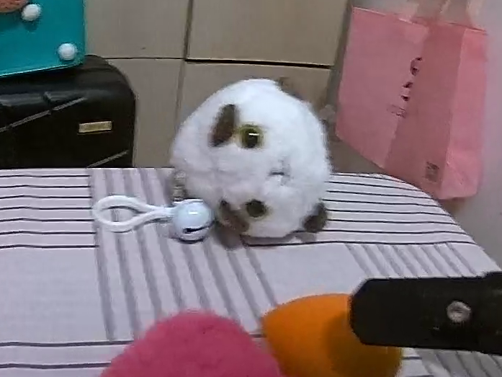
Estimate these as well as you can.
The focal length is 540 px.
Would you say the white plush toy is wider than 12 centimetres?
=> No.
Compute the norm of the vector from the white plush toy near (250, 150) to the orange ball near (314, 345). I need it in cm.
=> Close to 9.1 centimetres.
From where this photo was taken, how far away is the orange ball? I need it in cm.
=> I'd estimate 17.1 centimetres.
